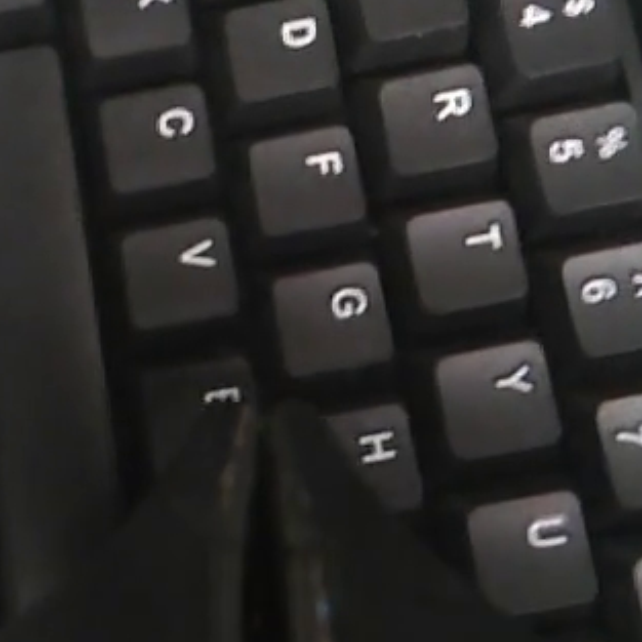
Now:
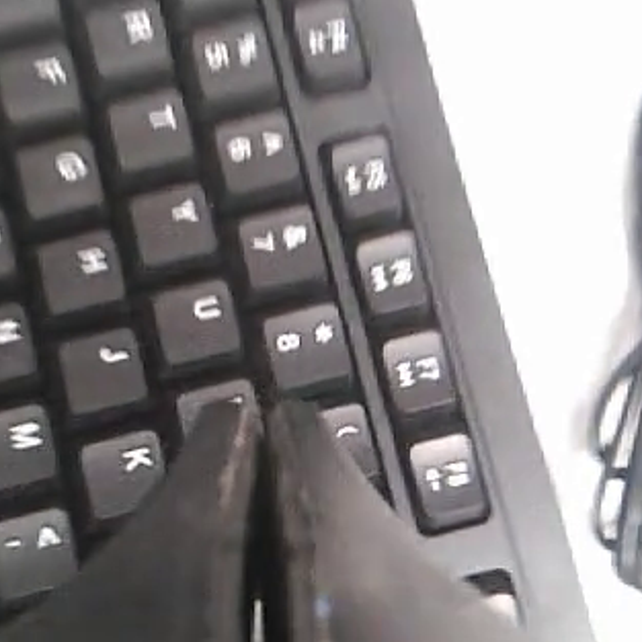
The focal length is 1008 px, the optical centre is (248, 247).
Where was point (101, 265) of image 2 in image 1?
[391, 455]
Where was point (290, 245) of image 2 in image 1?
out of view
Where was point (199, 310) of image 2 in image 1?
[536, 535]
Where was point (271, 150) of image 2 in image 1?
out of view
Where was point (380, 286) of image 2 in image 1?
out of view
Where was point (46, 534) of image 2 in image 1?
out of view
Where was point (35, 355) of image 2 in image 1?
hidden
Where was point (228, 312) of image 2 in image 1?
[579, 541]
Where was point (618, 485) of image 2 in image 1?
out of view
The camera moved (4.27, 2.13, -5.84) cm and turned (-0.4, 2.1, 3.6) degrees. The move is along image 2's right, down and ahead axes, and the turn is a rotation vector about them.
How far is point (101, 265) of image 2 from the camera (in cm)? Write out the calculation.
In image 1: (391, 455)
Lens distortion: small
With the camera's turn undone = (391, 455) rotated by (0.4, -2.1, -3.6) degrees = (366, 439)
Disparity in x = 366 − 101 = 265 px
Pixels from centre = 366 − 248 = 118 px
Depth = (focal length × move right − pixels from centre × move ahead) ÷ disparity = (1008 × 4.27 − 118 × (-5.84)) ÷ 265 = (4304.16 − (-689.12)) ÷ 265 = 4993.28 ÷ 265 = 18.8 cm
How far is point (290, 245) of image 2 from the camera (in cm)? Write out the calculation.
In image 1: out of view, so can't triangulate
Depth by eye ≈ 19.0 cm
